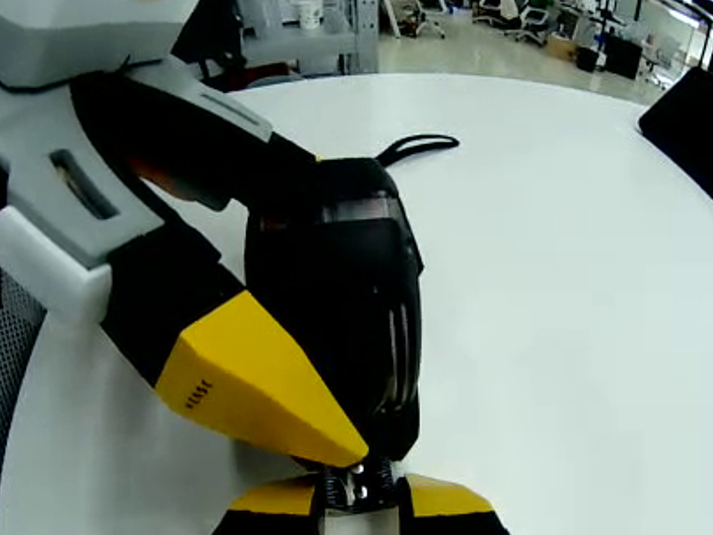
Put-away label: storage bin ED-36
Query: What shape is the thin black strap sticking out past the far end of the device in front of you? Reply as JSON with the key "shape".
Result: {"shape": "loop"}
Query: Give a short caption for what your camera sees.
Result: Black handheld device over a white table
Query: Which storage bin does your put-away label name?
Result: ED-36
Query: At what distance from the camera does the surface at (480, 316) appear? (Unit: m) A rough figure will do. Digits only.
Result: 0.17
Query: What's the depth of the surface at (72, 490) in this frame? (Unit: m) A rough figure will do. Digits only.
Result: 0.11
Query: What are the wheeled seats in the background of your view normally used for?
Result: They are office chairs, used for sitting on while working.
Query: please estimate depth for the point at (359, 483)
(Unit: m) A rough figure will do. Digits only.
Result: 0.11
